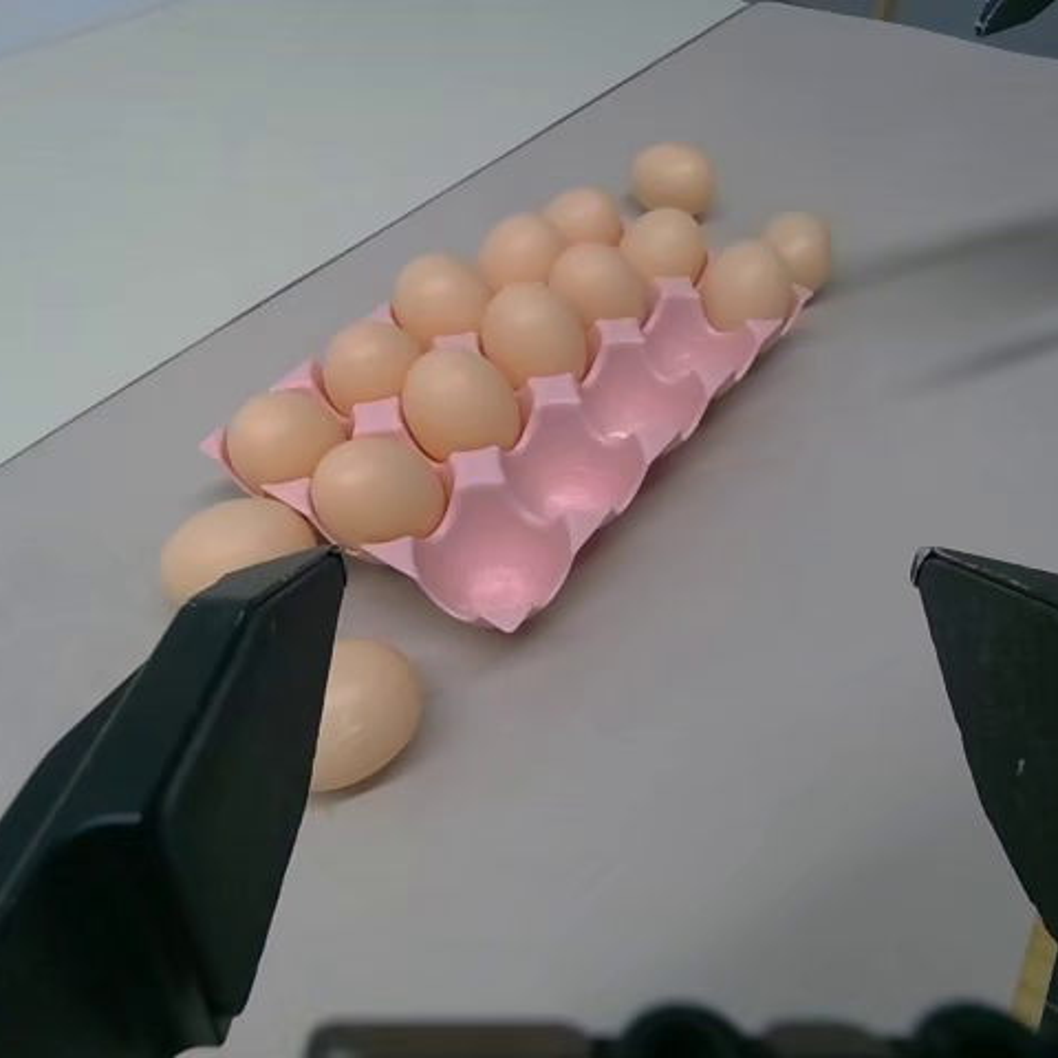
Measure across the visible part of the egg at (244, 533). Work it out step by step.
Physical span ≈ 4.3 cm
Edges: (161, 568), (293, 513)
Span in the image = √((293 - 161)² + (568 - 513)²) = 143 px
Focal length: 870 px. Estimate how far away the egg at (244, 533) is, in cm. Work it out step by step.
Distance from the camera = focal length · physical span / span in the image = 870 · 4.3 / 143 = 26.2 cm
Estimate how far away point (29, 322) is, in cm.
39.2
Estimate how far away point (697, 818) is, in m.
0.238
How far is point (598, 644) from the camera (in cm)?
27.8
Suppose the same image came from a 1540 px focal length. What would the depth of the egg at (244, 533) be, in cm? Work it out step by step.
Distance from the camera = focal length · physical span / span in the image = 1540 · 4.3 / 143 = 46.3 cm
